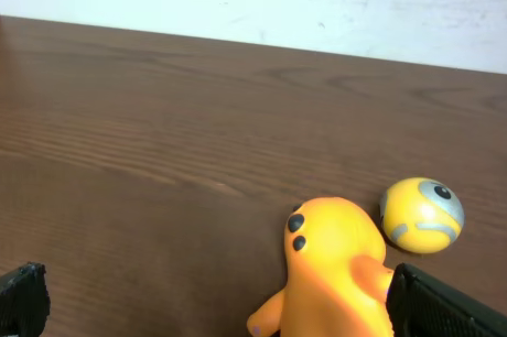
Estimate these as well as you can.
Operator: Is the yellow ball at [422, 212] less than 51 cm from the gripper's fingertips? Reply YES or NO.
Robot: YES
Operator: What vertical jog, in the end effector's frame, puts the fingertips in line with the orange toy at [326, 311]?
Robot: 8.3 cm down
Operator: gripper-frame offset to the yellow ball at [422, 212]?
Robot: 15.0 cm right, 7.4 cm down and 14.0 cm forward
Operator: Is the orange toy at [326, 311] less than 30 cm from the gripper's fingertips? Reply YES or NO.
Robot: YES
